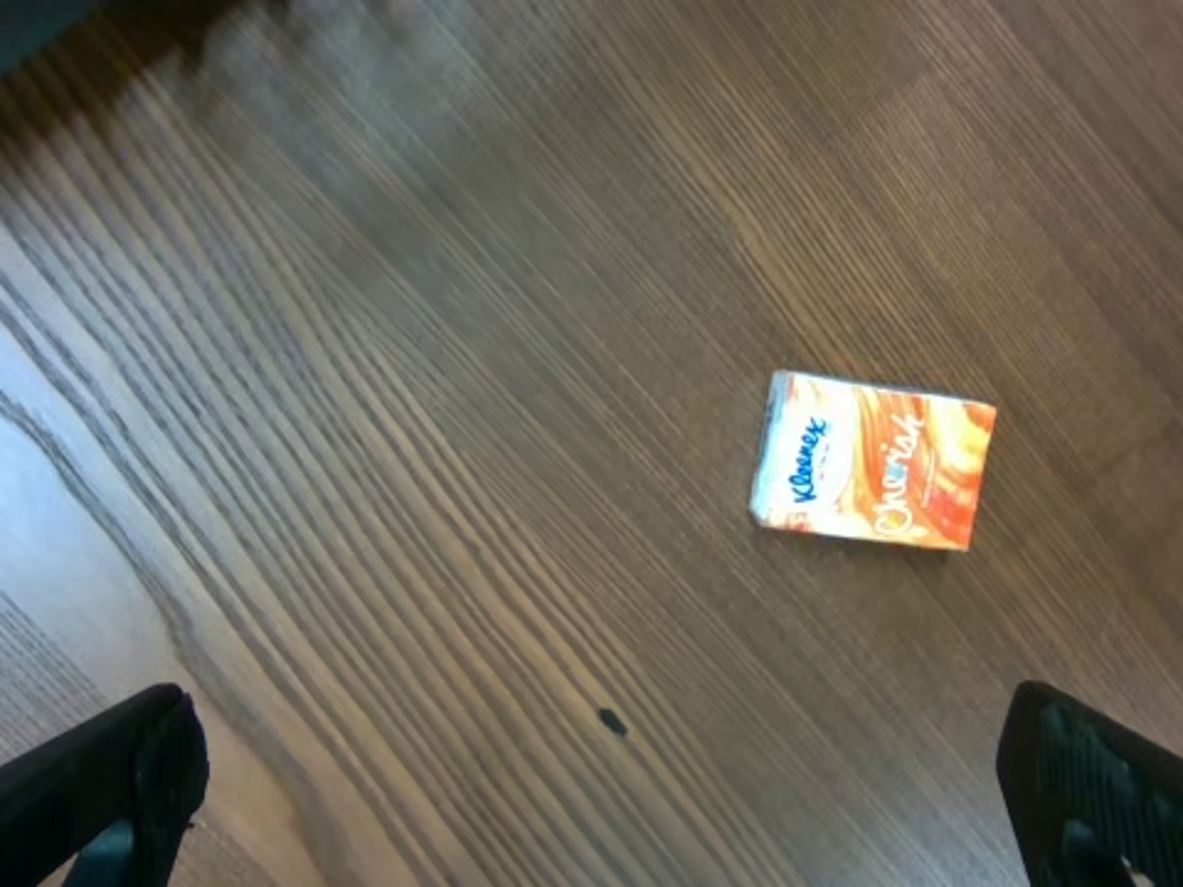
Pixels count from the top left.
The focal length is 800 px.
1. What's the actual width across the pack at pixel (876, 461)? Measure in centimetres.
approximately 5.0 centimetres
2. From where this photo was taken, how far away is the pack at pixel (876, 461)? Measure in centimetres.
approximately 26.6 centimetres
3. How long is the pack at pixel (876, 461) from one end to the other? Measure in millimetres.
approximately 75 millimetres
